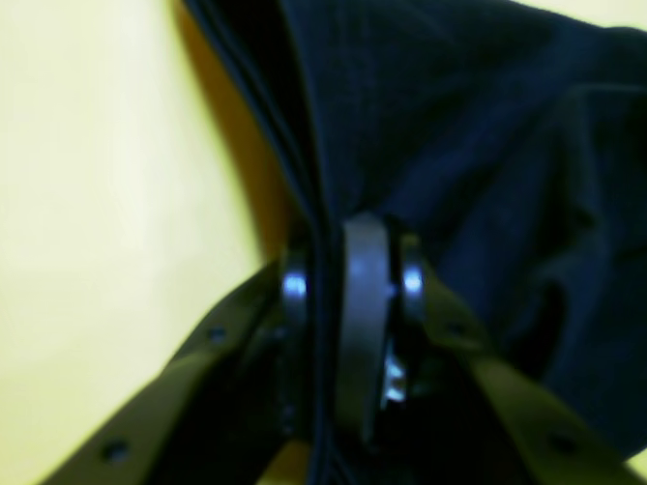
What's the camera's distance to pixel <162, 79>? The depth is 13.9 centimeters.
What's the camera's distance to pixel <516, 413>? The depth is 7.0 centimeters.
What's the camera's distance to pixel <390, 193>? The depth is 15.8 centimeters.
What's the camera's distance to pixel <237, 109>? The depth is 14.9 centimeters.
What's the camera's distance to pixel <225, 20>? The depth is 13.5 centimeters.
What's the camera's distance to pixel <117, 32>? The depth is 13.5 centimeters.
